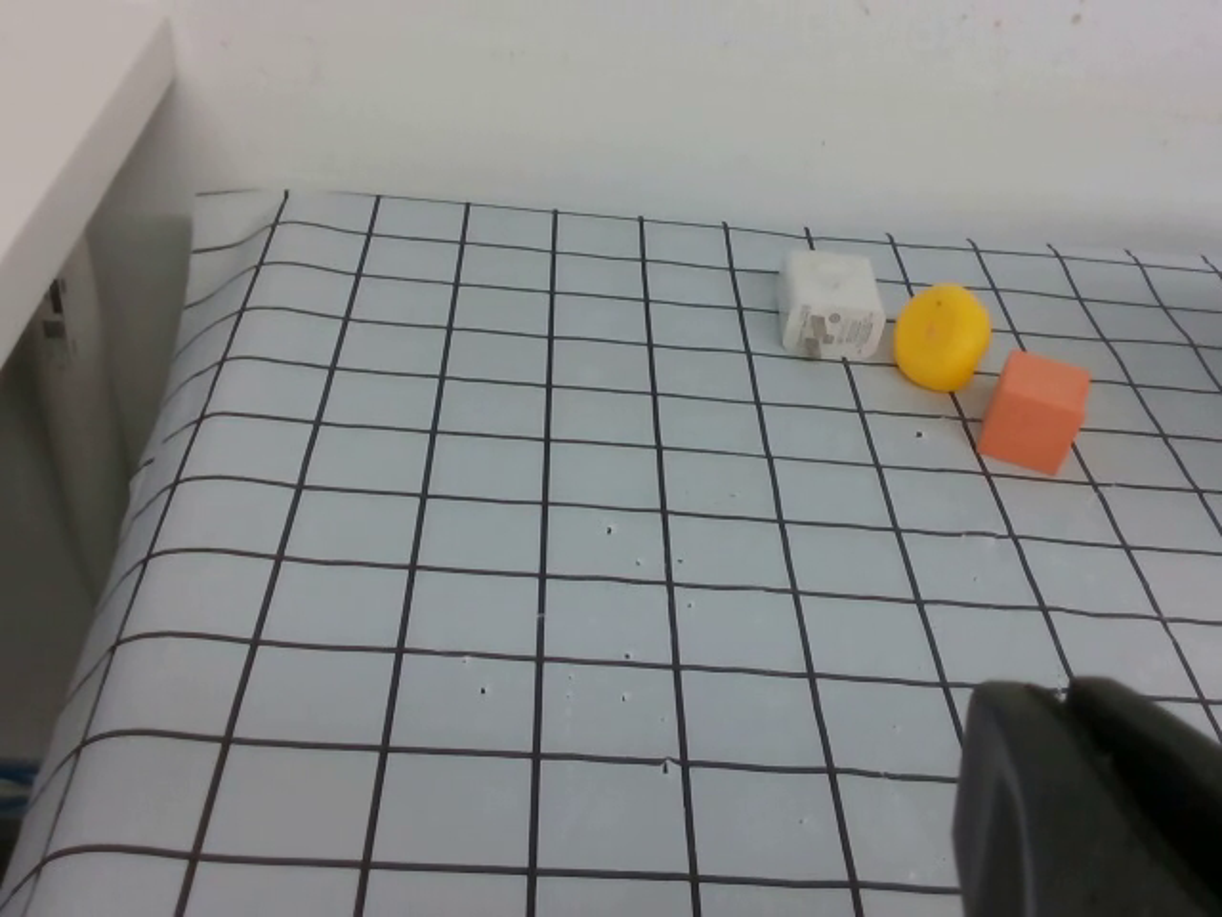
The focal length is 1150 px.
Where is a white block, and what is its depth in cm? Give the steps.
Position in the image: (829, 304)
Opposite edges: (779, 304), (881, 304)
Span in the image = 881 − 779 = 102 px
True span ≈ 4.8 cm
Depth = focal length × true span / span in the image = 1150 × 4.8 / 102 = 54.1 cm
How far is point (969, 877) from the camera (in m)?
0.109
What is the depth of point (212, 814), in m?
0.340
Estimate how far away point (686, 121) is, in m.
0.637
